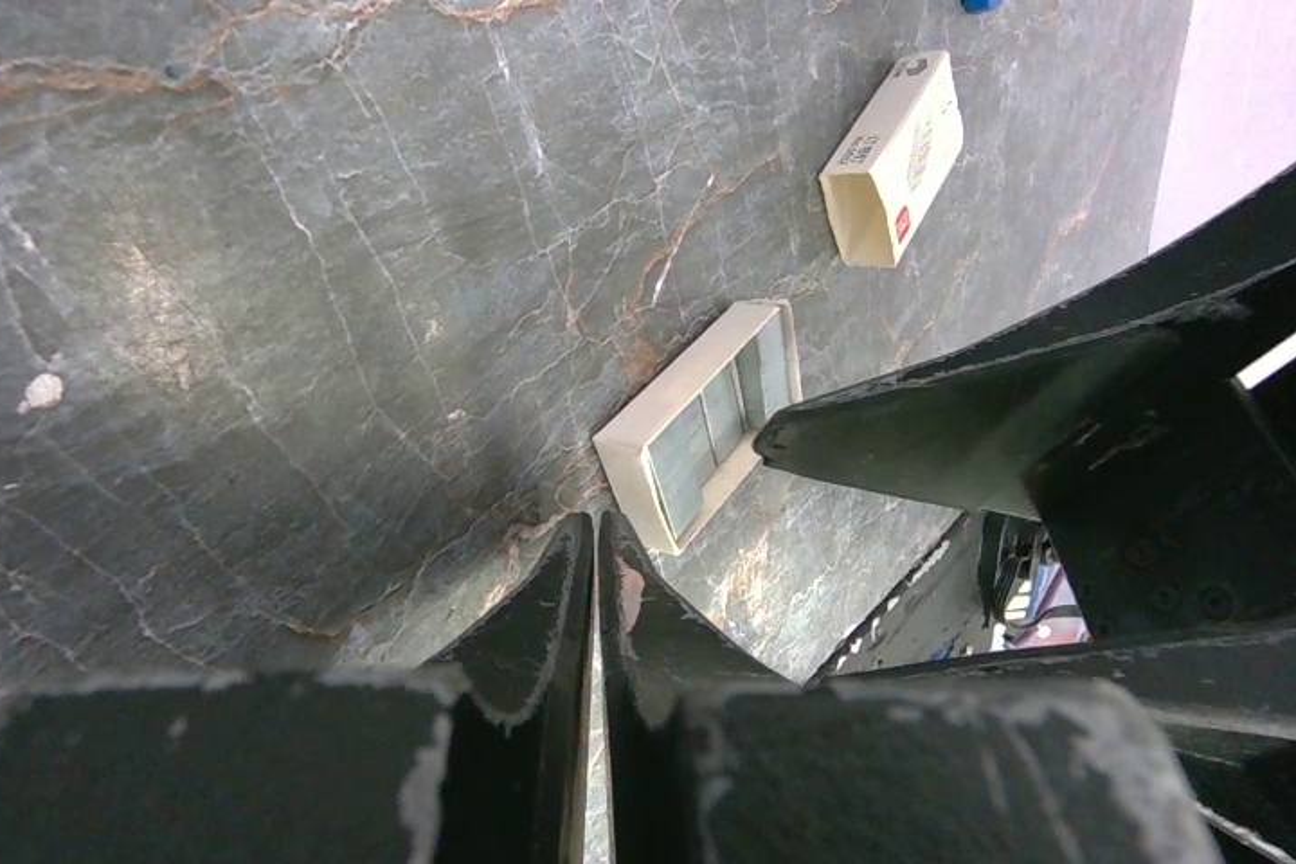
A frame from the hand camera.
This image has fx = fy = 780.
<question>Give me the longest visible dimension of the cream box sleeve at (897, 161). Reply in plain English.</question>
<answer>6 cm end to end.</answer>
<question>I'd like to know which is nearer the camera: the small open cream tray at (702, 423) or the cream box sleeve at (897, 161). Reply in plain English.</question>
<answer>It's the small open cream tray.</answer>
